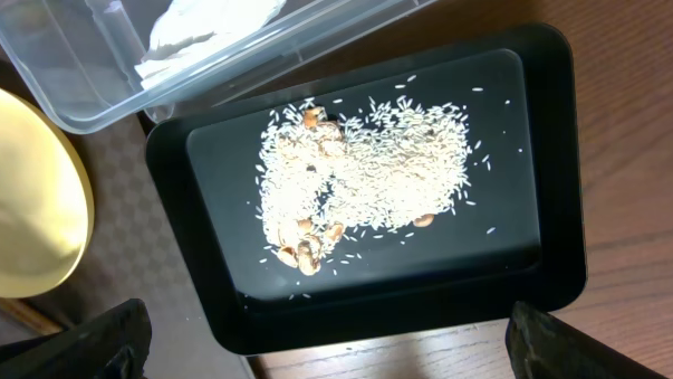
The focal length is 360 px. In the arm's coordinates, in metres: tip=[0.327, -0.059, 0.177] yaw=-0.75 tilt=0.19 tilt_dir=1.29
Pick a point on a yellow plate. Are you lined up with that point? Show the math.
Yellow plate: at (30, 190)
Spot straight below the gripper: (346, 184)
Error right in the image: about -0.268 m
Error up in the image: about -0.013 m
Image right, in the arm's axes = (cos(yaw), sin(yaw)) = (cos(-0.75), sin(-0.75)) = (0.732, -0.682)
Image up, in the arm's axes = (-sin(yaw), cos(yaw)) = (0.682, 0.732)
Move = error right * image right + error up * image up = -0.268 * (0.732, -0.682) + (-0.013) * (0.682, 0.732) = (-0.205, 0.173) m
Target = tip + move = (0.327, -0.059) + (-0.205, 0.173) = (0.122, 0.114) m
Length of the move = sqrt((-0.205)^2 + 0.173^2) = 0.268 m
Lined up (within 0.02 m)? 0.268 >= 0.02, so no
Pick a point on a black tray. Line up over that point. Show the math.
Black tray: at (446, 280)
Spot straight below the gripper: (346, 184)
Error right in the image: about 0.082 m
Error up in the image: about -0.078 m
Image right, in the arm's axes = (cos(yaw), sin(yaw)) = (cos(-0.75), sin(-0.75)) = (0.732, -0.682)
Image up, in the arm's axes = (-sin(yaw), cos(yaw)) = (0.682, 0.732)
Move = error right * image right + error up * image up = 0.082 * (0.732, -0.682) + (-0.078) * (0.682, 0.732) = (0.007, -0.113) m
Target = tip + move = (0.327, -0.059) + (0.007, -0.113) = (0.334, -0.172) m
Length of the move = sqrt(0.007^2 + (-0.113)^2) = 0.113 m
Already lined up (within 0.02 m)? 0.113 >= 0.02, so no
